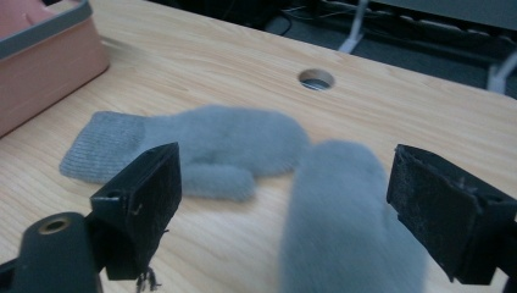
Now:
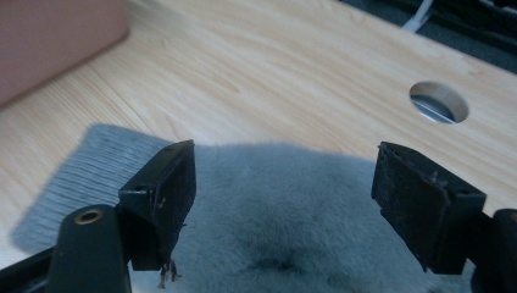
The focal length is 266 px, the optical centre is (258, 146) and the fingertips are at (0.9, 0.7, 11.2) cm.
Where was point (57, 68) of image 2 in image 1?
[64, 92]
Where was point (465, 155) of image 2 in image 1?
[330, 106]
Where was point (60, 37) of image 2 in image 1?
[66, 70]
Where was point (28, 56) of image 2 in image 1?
[47, 84]
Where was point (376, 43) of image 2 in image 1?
[278, 51]
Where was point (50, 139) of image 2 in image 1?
[66, 131]
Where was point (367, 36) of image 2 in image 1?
[273, 47]
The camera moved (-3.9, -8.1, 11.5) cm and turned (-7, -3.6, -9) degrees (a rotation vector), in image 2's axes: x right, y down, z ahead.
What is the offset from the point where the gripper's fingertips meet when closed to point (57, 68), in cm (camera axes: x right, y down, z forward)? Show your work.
Same point in image 1: (64, 92)
Lens distortion: small
Without the rotation = (64, 92) rotated by (7, 3.6, 9) degrees = (95, 32)
Parallax in x = 95 - 57 = 38 px
Pixels from centre = 95 - 258 = -163 px
Depth = (focal length * move right - pixels from centre * move ahead) / parallax = (266 * (-3.9) - (-163) * 11.5) / 38 = (-1037.4 - (-1874.5)) / 38 = 837.1 / 38 = 22.0 cm
Right of the camera = (x - centre x) * depth / focal length = (57 - 258) * 22.0 / 266 = -16.6 cm
Down from the camera = (y - centre y) * depth / focal length = (68 - 146) * 22.0 / 266 = -6.5 cm
Offset = (right, down, depth) - fingertips = (-16.6, -6.5, 22.0) - (0.9, 0.7, 11.2) = (-17.5, -7.2, 10.8) cm
Between the fingers? no
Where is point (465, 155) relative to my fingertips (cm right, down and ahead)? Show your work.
Same point in image 1: (330, 106)
Lens distortion: small
Without the rotation = (330, 106) rotated by (7, 3.6, 9) degrees = (358, 85)
Parallax in x = 358 - 465 = -107 px
Pixels from centre = 358 - 258 = 100 px
Depth = (focal length * move right - pixels from centre * move ahead) / parallax = (266 * (-3.9) - 100 * 11.5) / (-107) = (-1037.4 - 1150) / (-107) = -2187.4 / (-107) = 20.4 cm
Right of the camera = (x - centre x) * depth / focal length = (465 - 258) * 20.4 / 266 = 15.9 cm
Down from the camera = (y - centre y) * depth / focal length = (155 - 146) * 20.4 / 266 = 0.7 cm
Offset = (right, down, depth) - fingertips = (15.9, 0.7, 20.4) - (0.9, 0.7, 11.2) = (15.0, 0.0, 9.2) cm
Between the fingers? no
